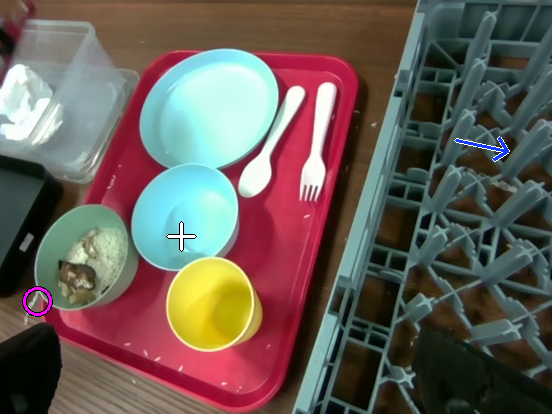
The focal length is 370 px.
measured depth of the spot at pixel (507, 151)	15 in
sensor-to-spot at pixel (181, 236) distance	17 in
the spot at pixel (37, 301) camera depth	17 in
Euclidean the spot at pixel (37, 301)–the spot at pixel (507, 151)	22 in
